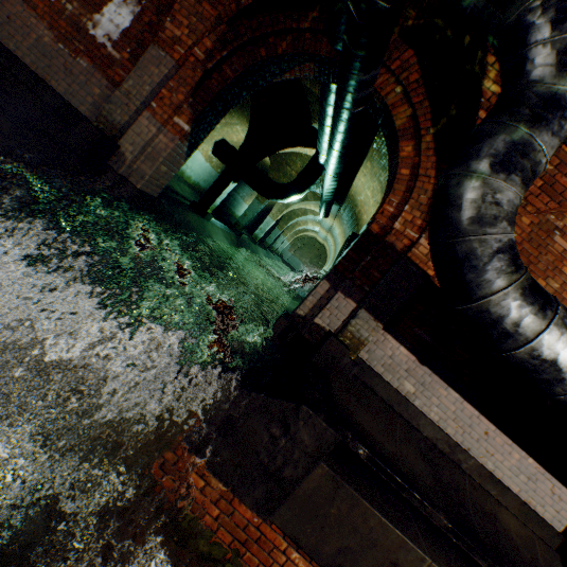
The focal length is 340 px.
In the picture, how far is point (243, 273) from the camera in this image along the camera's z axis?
1048cm

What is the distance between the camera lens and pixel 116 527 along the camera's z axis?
10.6 ft

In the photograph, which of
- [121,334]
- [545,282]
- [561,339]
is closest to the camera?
[561,339]

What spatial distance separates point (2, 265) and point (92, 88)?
372 centimetres

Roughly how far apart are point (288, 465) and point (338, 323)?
8.15ft

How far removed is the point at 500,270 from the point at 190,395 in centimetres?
270

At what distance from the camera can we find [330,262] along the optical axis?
29.2m

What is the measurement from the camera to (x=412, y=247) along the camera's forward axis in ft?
16.1

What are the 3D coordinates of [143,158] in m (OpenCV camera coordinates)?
(-2.25, -2.03, 5.44)

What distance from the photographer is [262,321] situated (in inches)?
239

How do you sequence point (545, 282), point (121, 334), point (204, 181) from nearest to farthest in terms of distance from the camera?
point (121, 334), point (545, 282), point (204, 181)

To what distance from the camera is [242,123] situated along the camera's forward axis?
53.6 ft

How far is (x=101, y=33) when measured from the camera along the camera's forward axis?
17.6ft

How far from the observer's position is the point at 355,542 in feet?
9.83

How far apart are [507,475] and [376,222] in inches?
168

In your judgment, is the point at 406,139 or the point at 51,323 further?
the point at 406,139

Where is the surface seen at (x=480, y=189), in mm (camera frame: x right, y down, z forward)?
(1457, -702, 2448)

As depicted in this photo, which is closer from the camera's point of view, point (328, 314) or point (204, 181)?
point (328, 314)

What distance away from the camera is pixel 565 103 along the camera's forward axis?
7.83 feet

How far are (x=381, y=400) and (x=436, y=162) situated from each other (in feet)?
11.8

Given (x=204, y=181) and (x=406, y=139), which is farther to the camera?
(x=204, y=181)

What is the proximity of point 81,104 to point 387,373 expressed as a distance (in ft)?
21.2

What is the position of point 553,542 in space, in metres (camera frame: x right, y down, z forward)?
(3.95, 3.76, 5.02)
